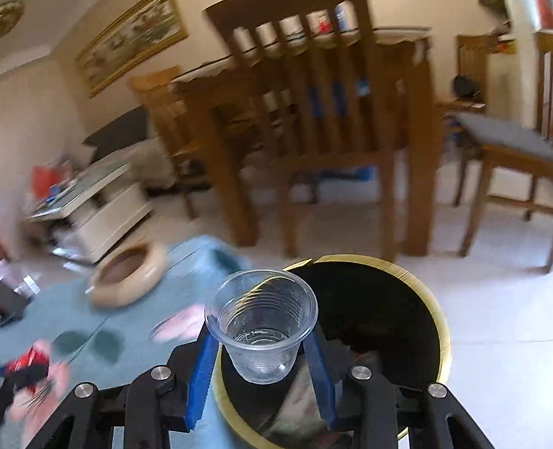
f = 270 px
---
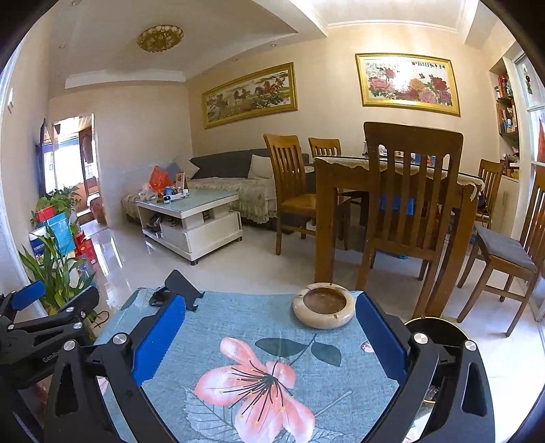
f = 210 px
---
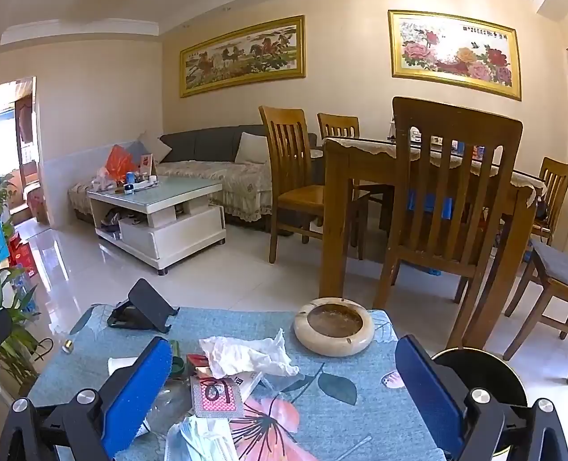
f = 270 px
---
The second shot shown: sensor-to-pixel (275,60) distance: 218cm.
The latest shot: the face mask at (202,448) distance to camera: 23cm.
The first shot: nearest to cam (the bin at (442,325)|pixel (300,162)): The bin at (442,325).
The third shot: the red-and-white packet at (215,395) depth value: 29cm.
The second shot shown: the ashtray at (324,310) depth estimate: 43cm.
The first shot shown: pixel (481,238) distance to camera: 88cm.
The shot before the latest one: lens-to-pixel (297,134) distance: 251cm.
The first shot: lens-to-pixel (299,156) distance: 80cm.
